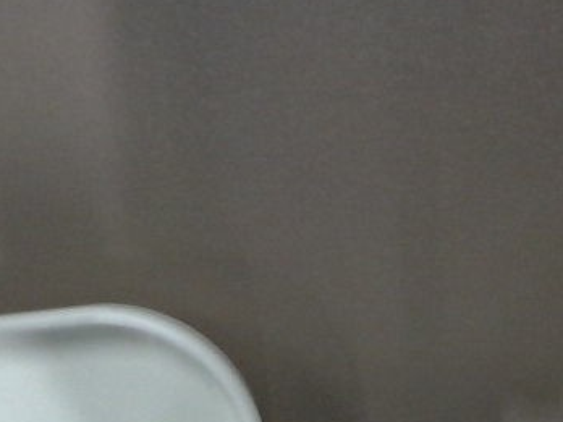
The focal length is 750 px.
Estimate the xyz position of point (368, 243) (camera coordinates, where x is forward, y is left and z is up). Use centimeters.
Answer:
(16.3, -1.9, -0.7)

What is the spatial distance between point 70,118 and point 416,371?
0.095m

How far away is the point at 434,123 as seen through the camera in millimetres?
158

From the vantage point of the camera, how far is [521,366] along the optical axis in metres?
0.164

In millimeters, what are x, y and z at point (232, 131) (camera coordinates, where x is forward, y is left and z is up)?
(162, 11, 17)

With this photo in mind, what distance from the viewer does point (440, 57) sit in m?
0.156

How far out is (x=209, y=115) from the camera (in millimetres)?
162

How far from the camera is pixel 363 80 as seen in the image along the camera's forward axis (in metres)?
0.158

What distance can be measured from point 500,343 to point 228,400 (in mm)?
62

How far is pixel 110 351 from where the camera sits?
171mm

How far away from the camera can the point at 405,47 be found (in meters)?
0.156

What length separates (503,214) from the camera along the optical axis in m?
0.159

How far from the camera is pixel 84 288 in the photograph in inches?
6.70

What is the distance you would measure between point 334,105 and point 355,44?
1.3 centimetres

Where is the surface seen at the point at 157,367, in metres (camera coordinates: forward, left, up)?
(0.170, 0.028, -0.036)

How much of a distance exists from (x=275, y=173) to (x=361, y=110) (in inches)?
0.90

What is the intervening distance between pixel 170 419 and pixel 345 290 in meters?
0.050
